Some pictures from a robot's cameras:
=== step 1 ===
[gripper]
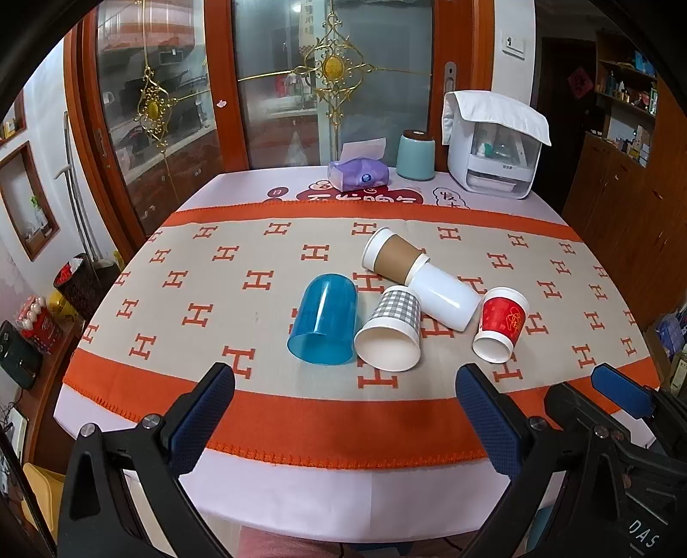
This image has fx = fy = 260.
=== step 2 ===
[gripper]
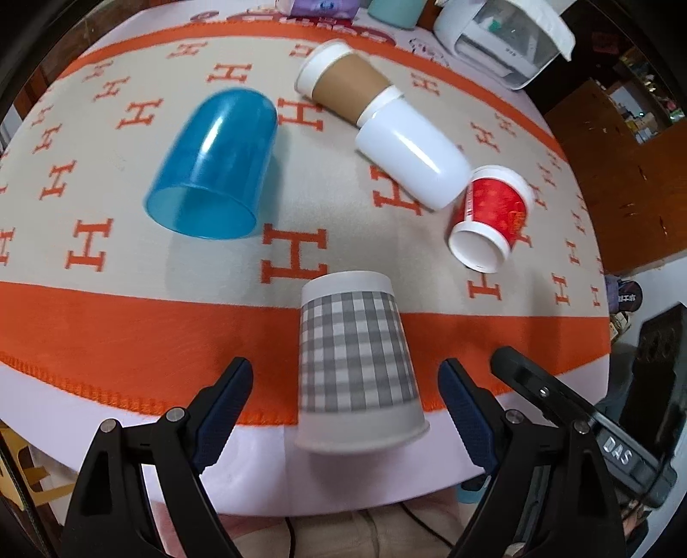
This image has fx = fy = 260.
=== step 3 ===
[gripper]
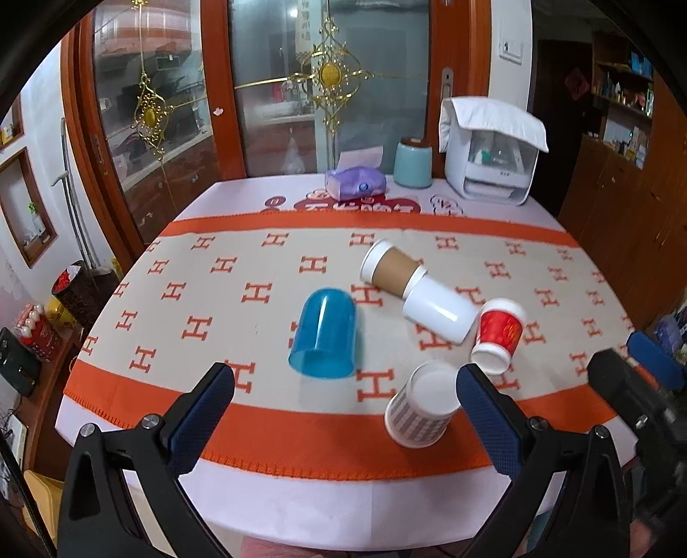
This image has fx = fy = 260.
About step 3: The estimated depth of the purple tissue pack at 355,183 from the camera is 60.6 cm.
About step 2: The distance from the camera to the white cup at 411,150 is 17.5 cm.
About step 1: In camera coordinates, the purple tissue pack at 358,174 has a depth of 60.0 cm.
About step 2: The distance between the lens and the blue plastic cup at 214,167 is 11.6 cm.
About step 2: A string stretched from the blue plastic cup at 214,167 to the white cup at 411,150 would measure 14.0 cm.
